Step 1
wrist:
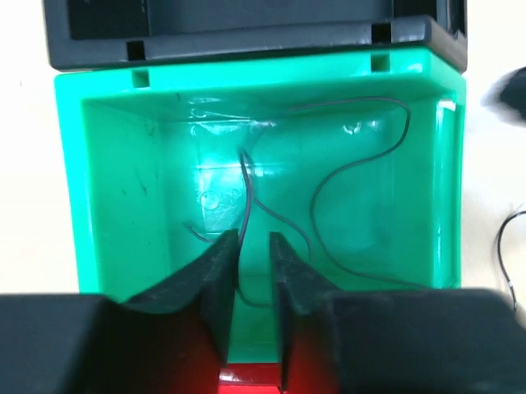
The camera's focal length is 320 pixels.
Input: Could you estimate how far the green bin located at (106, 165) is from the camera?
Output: 14cm
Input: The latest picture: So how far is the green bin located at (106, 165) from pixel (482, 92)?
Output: 21cm
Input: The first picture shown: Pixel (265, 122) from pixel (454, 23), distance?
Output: 10cm
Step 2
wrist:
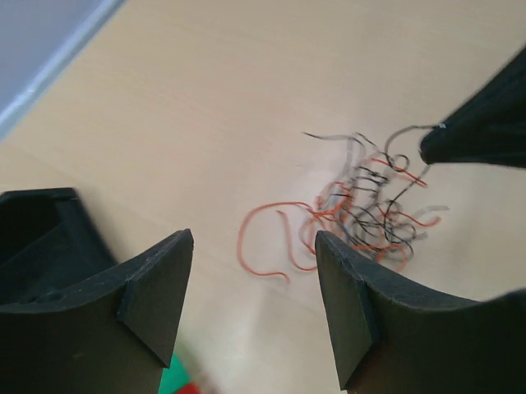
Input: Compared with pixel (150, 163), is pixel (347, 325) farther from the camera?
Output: no
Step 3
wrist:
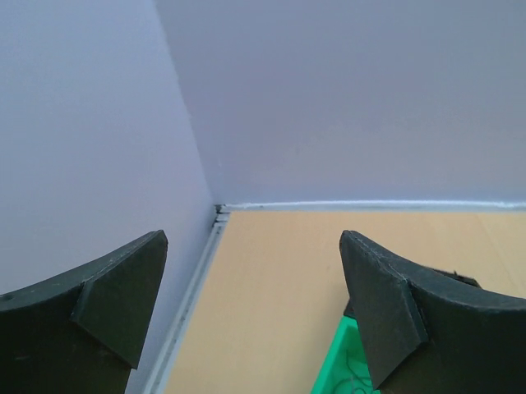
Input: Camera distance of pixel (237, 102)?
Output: 62cm
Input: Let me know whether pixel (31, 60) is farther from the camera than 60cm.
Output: no
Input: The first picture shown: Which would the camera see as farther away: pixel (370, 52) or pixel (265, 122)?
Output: pixel (265, 122)
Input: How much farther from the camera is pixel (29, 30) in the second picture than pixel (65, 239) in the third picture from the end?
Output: 21cm
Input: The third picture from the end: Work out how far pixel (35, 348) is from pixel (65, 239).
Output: 22cm
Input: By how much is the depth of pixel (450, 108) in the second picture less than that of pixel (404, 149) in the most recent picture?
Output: 23cm
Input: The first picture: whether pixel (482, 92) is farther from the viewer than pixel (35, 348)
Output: yes
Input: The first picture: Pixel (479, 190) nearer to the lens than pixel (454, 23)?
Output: no
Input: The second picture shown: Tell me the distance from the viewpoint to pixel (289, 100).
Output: 41cm
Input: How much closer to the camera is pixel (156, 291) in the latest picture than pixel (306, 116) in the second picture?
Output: 26cm
